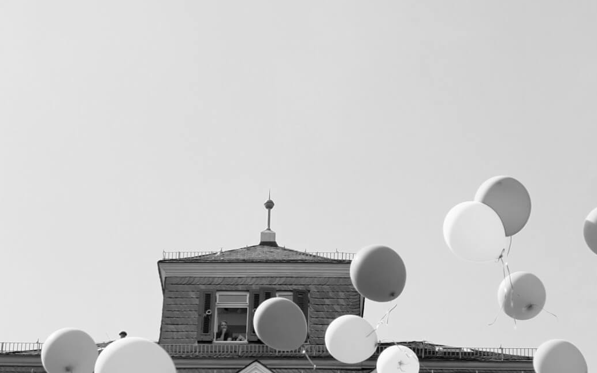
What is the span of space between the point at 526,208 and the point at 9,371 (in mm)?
11414

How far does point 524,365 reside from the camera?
1825 cm

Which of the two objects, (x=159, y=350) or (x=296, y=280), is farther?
(x=296, y=280)

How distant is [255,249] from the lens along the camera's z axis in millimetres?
20613

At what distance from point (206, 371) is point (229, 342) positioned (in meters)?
0.84

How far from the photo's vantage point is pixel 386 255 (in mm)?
10370

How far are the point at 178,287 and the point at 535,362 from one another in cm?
972

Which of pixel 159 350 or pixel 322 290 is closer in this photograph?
pixel 159 350

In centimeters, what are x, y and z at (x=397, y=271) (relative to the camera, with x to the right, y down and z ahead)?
(102, 87, 1037)

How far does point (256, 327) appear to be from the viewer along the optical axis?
1106 centimetres

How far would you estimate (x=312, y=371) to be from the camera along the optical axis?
18.1 metres

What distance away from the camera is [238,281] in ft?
63.7

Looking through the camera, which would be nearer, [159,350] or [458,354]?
[159,350]

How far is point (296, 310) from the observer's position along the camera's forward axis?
11.0m

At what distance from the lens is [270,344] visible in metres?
11.1

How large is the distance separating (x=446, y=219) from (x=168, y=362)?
3.07 meters

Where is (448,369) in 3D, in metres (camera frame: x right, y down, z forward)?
(2.74, 3.34, 18.22)

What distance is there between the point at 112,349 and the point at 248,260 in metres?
10.4

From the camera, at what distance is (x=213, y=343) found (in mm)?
18683

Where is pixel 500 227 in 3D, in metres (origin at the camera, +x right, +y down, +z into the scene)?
(2.00, 0.40, 9.89)

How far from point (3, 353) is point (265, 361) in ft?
15.3
